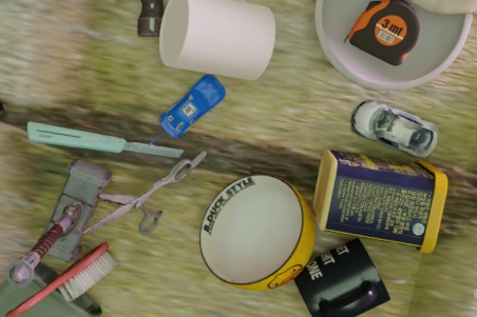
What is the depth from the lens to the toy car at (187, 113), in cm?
97.3
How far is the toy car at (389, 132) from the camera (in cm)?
97.8
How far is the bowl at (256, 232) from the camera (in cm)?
97.6
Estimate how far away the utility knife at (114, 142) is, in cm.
101.0
